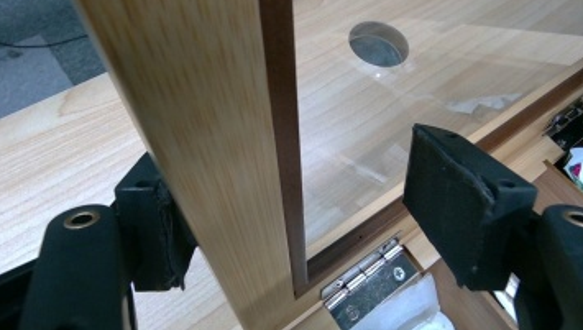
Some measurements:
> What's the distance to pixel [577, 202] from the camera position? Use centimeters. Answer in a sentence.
In camera coordinates, pixel [577, 202] has a depth of 15.9 centimeters.
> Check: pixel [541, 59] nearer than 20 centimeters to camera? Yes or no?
no
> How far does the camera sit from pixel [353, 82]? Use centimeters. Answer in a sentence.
Along the camera's viewing axis, pixel [353, 82] is 26.9 centimeters out.
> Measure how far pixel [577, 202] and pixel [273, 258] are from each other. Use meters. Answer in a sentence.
The real-world distance between pixel [577, 202] and pixel [273, 258] is approximately 0.147 meters.
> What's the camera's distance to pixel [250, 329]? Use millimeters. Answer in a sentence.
Pixel [250, 329] appears at a camera distance of 108 millimeters.
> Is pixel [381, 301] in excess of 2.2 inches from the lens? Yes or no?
yes
